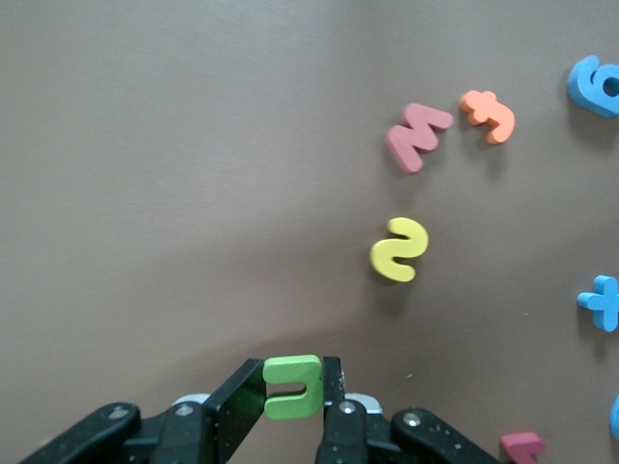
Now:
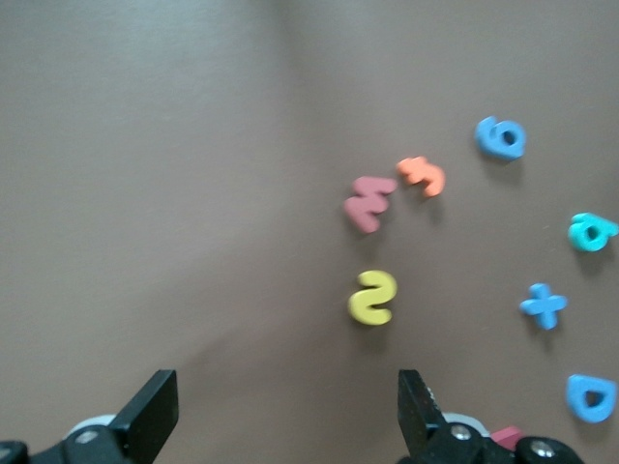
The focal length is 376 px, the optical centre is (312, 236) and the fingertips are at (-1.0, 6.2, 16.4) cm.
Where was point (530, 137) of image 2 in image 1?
out of view
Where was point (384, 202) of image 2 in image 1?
[434, 139]
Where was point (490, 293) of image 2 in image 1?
[543, 274]
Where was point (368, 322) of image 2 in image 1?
[389, 276]
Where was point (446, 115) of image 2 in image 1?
[536, 46]
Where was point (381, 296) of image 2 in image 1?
[408, 250]
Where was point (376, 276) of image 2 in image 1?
[408, 226]
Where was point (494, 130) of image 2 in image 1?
[595, 74]
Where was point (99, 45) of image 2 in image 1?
out of view
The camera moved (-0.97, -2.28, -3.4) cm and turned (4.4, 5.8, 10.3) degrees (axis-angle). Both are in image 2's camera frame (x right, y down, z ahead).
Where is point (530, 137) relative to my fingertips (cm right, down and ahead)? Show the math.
Match in image 1: out of view, so can't triangulate
Depth ≈ 26.6 cm
Right of the camera ≈ 15.6 cm
Down from the camera ≈ -7.1 cm
From the fingertips = (right, down, depth) - fingertips = (15.6, -7.1, 26.6) - (-1.0, 6.2, 16.4) = (16.6, -13.3, 10.2) cm
Would the fingertips close on that exact spot? no
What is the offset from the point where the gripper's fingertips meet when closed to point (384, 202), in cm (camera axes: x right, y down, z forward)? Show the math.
Match in image 1: (434, 139)
Lens distortion: small
Without the rotation = (434, 139) rotated by (-4.4, -5.8, -10.3) degrees = (376, 155)
Shift in y = 155 - 202 = -47 px
Pixels from centre = 155 - 236 = -81 px
Depth = (focal length · move down - pixels from centre · move ahead) / shift = (376 · (-2.28) - (-81) · (-3.4)) / (-47) = (-857.28 - 275.4) / (-47) = -1132.68 / (-47) = 24.1 cm
Right of the camera = (x - centre x) · depth / focal length = (384 - 312) · 24.1 / 376 = 4.6 cm
Down from the camera = (y - centre y) · depth / focal length = (202 - 236) · 24.1 / 376 = -2.2 cm
From the fingertips = (right, down, depth) - fingertips = (4.6, -2.2, 24.1) - (-1.0, 6.2, 16.4) = (5.6, -8.4, 7.7) cm
Would the fingertips close on that exact spot? no
